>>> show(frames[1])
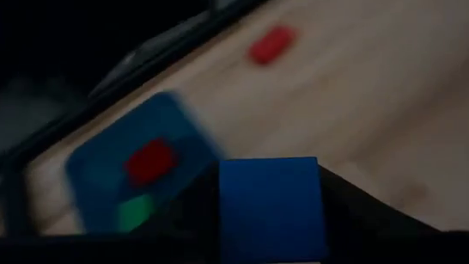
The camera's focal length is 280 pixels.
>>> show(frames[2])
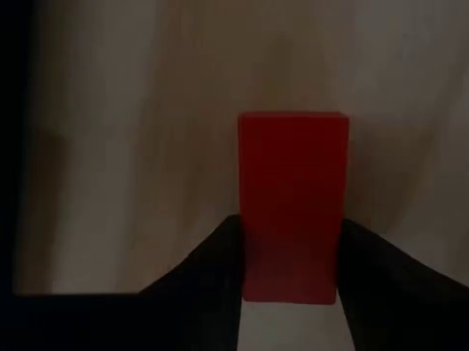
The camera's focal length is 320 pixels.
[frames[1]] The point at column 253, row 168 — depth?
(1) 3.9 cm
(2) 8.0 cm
2
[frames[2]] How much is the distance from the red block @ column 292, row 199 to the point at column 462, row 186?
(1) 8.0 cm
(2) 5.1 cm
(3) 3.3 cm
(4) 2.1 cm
2
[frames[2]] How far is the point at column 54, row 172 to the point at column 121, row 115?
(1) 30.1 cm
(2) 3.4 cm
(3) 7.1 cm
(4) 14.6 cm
2
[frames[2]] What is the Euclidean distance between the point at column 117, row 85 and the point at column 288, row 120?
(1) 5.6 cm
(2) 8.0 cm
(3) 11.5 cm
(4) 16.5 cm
1
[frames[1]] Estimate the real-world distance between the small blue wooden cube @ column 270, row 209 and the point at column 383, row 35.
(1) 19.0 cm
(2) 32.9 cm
2
